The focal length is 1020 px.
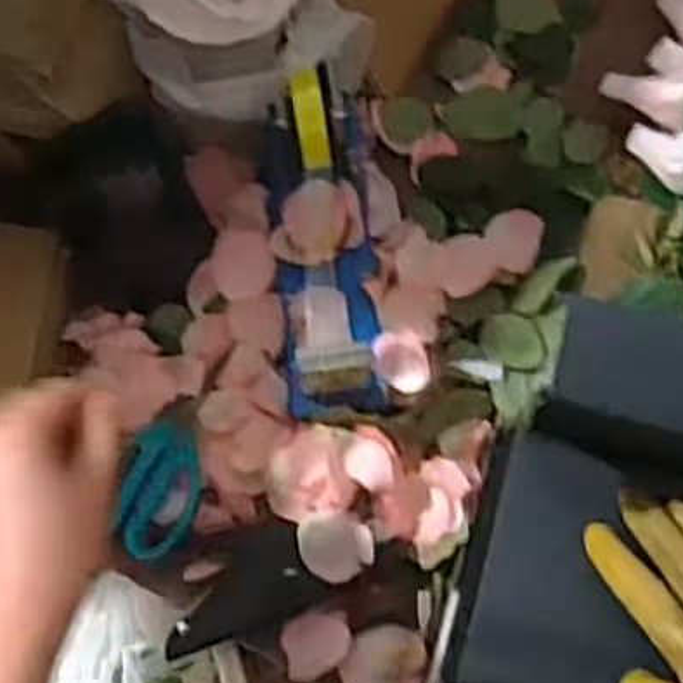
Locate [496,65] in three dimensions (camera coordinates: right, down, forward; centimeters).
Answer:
(10.9, -19.4, 72.4)

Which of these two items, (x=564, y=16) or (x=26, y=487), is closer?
(x=26, y=487)

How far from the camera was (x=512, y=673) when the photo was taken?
51.4 centimetres

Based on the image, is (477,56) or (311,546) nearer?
(311,546)

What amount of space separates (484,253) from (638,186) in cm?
11.9

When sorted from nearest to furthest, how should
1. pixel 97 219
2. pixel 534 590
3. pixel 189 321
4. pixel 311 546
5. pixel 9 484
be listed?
pixel 9 484 → pixel 534 590 → pixel 311 546 → pixel 189 321 → pixel 97 219

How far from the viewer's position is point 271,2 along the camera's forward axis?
52.7 centimetres

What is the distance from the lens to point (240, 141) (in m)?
0.682

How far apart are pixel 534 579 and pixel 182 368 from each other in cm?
26.2

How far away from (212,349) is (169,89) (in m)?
0.171

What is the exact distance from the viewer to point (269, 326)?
0.657 metres

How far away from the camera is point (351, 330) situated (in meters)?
0.647

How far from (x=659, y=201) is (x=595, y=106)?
0.081 meters

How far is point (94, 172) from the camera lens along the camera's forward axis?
76.6 centimetres

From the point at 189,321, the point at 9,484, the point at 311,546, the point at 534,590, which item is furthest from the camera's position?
the point at 189,321

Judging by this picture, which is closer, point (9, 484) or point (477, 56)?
point (9, 484)

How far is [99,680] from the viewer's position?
1346 millimetres

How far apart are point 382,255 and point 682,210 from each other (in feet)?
0.639

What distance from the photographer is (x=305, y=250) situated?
647mm

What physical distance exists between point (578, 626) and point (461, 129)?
1.146 ft

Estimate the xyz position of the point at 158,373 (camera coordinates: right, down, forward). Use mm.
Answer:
(-119, 21, 653)

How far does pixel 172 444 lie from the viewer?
2.106ft

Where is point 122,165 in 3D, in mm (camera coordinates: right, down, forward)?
(-170, -136, 785)
